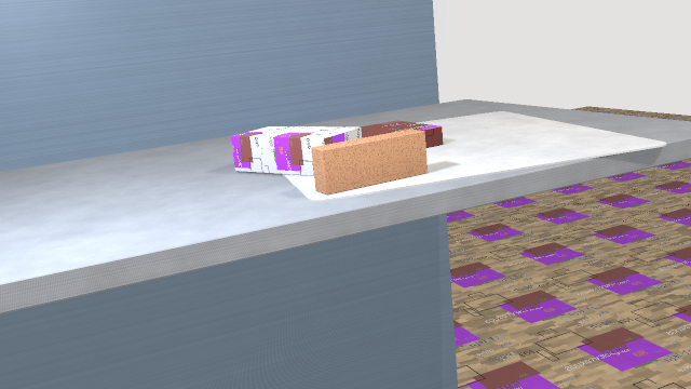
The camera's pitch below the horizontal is 14°.
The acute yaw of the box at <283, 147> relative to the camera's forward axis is 52°.
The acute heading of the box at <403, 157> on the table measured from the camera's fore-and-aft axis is 63°.
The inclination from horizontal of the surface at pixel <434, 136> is 90°.
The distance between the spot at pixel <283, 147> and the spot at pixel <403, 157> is 17 cm.
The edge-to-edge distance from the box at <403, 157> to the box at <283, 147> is 6 cm.
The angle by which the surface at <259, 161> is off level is 90°.
